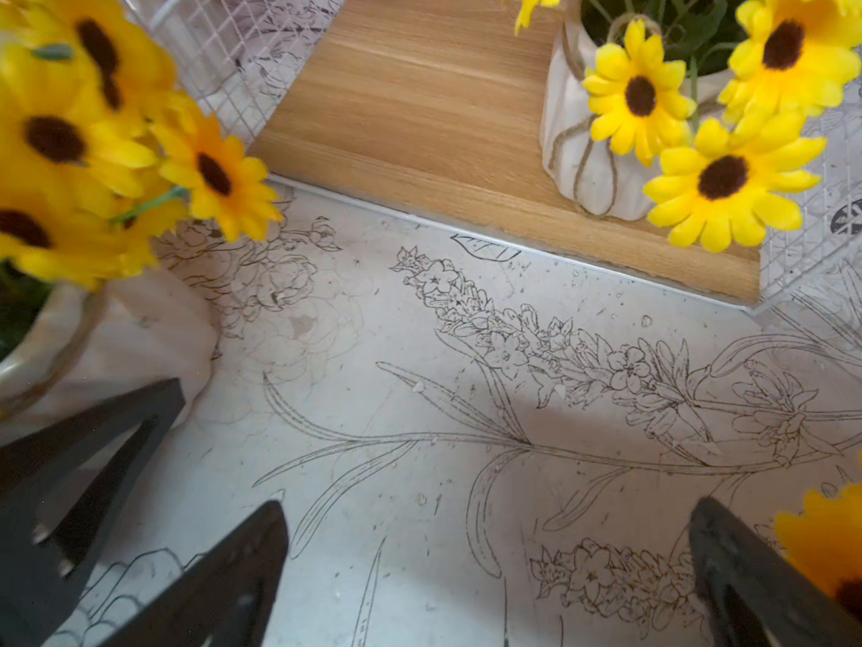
[request] Say whether I should move up or down, in my camera's view, to point at the sunflower pot at (x=602, y=179).
[reply] up
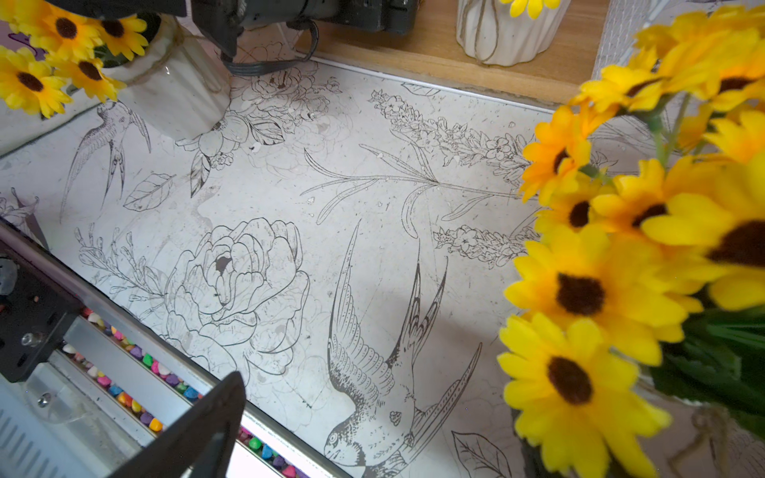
[request] Say whether I should move up or down, in my camera's view, to point at the sunflower pot at (x=503, y=40).
[reply] up
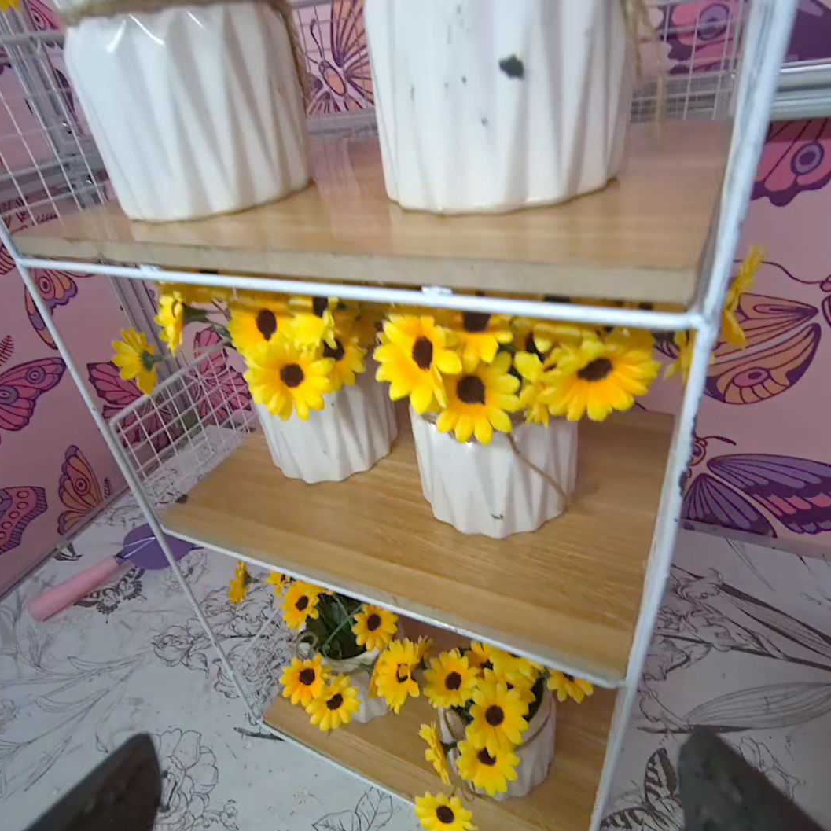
[request] Say whether I should move up or down, in my camera's view, to point at the sunflower pot at (x=171, y=70).
[reply] up
